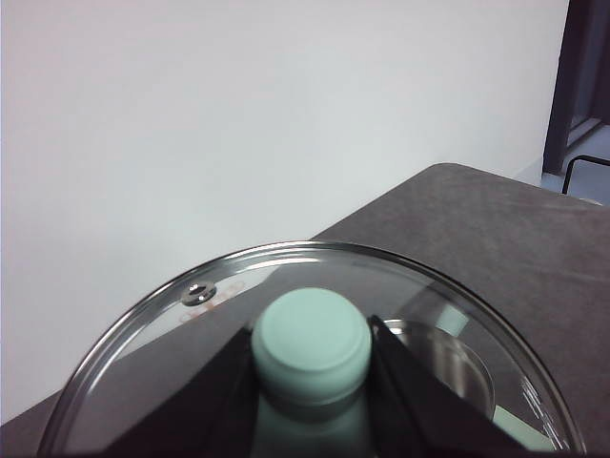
<question>Am I right that the mint-green knob @ <310, 336> is wider than 1 cm?</question>
<answer>yes</answer>
<question>Camera-wise, the lid @ <162, 343> or the mint-green knob @ <310, 336>, which is closer?</question>
<answer>mint-green knob</answer>
<question>So how far is the lid @ <162, 343> from the mint-green knob @ <310, 336> in centimeters? No need to be exact.</question>
<answer>8</answer>
